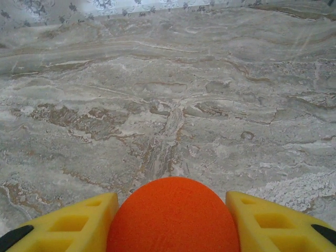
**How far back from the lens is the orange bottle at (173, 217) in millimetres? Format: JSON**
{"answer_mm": 75}

